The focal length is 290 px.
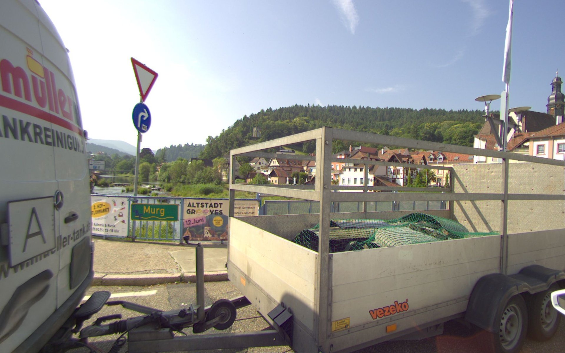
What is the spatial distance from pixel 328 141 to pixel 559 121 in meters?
71.7

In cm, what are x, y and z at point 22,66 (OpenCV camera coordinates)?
(-155, -64, 171)

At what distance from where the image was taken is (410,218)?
353cm

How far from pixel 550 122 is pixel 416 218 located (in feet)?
226

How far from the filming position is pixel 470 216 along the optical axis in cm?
494

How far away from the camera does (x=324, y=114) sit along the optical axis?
1.78 m

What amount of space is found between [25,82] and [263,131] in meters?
1.52

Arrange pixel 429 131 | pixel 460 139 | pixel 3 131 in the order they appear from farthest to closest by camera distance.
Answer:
pixel 460 139, pixel 429 131, pixel 3 131

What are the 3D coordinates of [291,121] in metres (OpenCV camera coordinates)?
(0.05, -0.38, 2.01)

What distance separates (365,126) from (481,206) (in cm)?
410

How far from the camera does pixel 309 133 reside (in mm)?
1810

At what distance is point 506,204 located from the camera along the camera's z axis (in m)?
4.51

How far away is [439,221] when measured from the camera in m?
3.50

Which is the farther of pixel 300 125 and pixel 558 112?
pixel 558 112

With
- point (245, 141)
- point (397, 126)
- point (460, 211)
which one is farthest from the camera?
point (460, 211)

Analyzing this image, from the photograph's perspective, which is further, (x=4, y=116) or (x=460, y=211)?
(x=460, y=211)

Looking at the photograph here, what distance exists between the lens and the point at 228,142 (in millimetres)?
3221

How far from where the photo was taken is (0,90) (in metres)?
1.50

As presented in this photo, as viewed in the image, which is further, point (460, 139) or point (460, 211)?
point (460, 211)

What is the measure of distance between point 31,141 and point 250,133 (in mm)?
1518

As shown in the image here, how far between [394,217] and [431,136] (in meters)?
1.89

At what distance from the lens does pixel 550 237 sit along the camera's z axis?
3.26 meters

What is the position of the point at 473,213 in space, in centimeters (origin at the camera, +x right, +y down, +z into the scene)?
(322, 57, 492)
